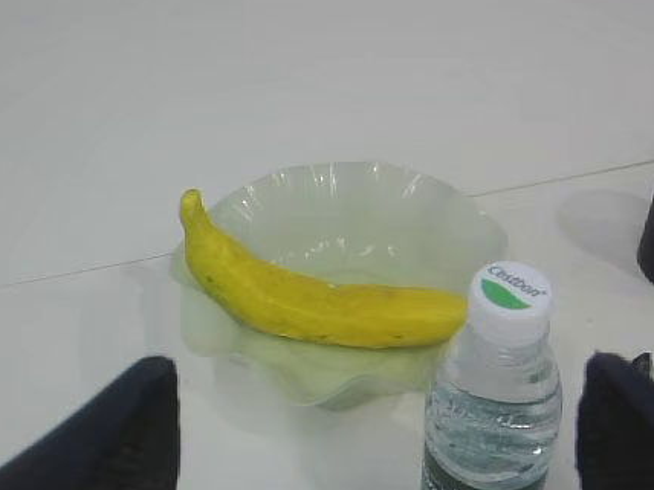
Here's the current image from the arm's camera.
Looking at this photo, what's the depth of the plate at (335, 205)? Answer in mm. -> around 558 millimeters
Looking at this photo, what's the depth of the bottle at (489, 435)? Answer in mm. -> around 313 millimeters
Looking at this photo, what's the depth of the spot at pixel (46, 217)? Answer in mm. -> around 611 millimeters
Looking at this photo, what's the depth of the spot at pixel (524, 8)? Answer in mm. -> around 863 millimeters
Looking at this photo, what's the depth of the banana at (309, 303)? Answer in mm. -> around 483 millimeters
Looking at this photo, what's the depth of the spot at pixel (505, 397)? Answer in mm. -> around 305 millimeters
